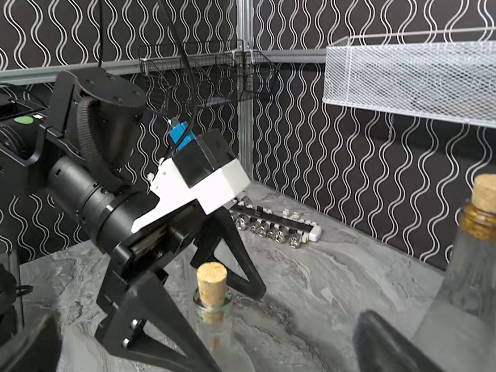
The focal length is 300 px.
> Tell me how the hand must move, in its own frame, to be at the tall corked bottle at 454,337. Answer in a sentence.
In the end effector's own frame, reaching the tall corked bottle at 454,337 takes a move of 17.5 centimeters right, 11.6 centimeters down and 7.9 centimeters forward.
